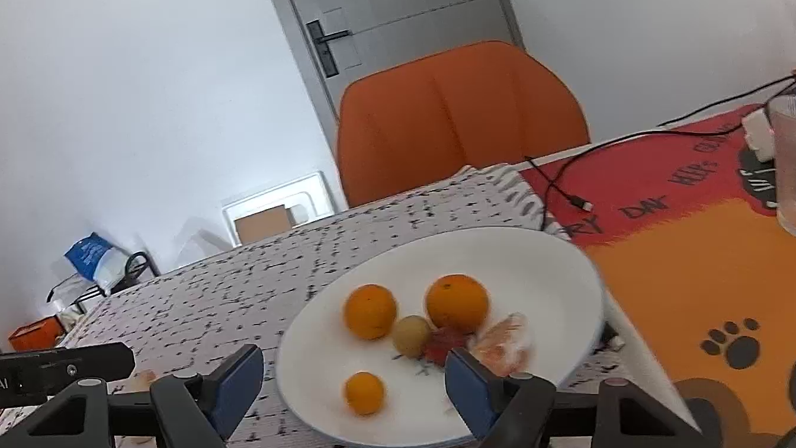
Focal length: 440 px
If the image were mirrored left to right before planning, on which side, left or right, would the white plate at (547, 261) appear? left
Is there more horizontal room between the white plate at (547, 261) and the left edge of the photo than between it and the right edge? yes
